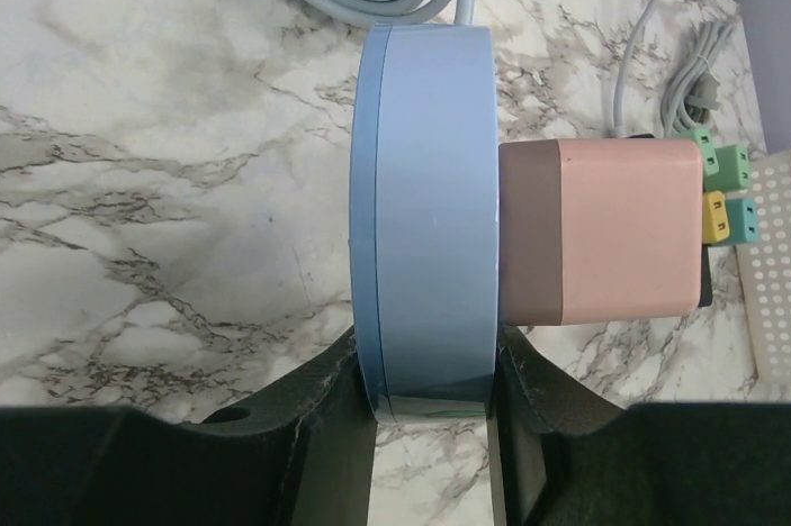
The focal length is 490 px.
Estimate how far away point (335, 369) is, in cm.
9.7
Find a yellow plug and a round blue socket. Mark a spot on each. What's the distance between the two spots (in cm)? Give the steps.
Yellow plug: at (716, 230), depth ~ 38.8 cm
Round blue socket: at (374, 48), depth ~ 10.1 cm
Offset across the image ~ 22.4 cm
Depth offset = 38.8 - 10.1 = 28.7 cm
Total distance = sqrt(offset across the image**2 + depth offset**2) = sqrt(22.4**2 + 28.7**2) = 36.4 cm
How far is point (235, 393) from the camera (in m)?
0.220
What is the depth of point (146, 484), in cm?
3.7
